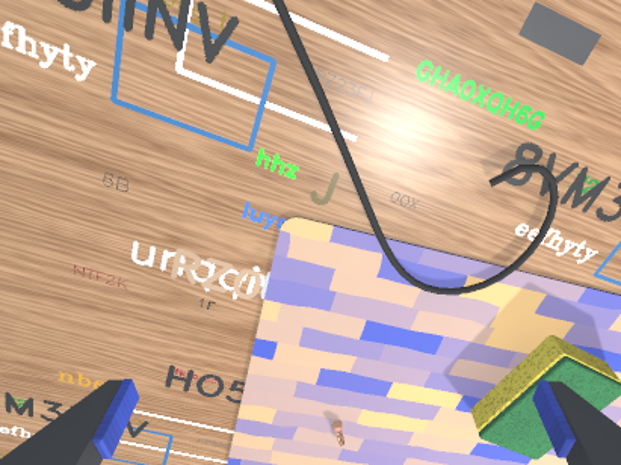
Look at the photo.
Is the bolt @ (339, 432) further away from the camera than the sponge @ (514, 391)? yes
Is the spot at pixel (515, 53) further away from the camera than the spot at pixel (340, 219)? no
Is the spot at pixel (339, 159) further away from the camera than the spot at pixel (228, 292)? no
What's the distance to the spot at pixel (292, 15) from the camera position? [meters] Roughly 0.246 m from the viewpoint.
Estimate the distance between the camera and the spot at pixel (561, 154). [meters] Close to 0.270 m.
If I'm looking through this camera, how far away is the spot at pixel (577, 184)? [meters] I'd estimate 0.278 m.
How long would a straight line from the sponge @ (514, 391) to the spot at pixel (339, 159) be? [meters] Somewhere around 0.244 m.
Using depth, how far is the spot at pixel (340, 219) from the bolt @ (339, 432)? [meters] approx 0.217 m
